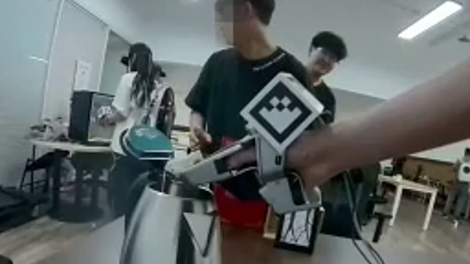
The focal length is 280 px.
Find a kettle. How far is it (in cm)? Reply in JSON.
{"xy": [169, 261], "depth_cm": 32.8}
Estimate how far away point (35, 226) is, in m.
2.114
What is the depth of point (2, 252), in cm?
158.8
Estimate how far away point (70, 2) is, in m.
2.664
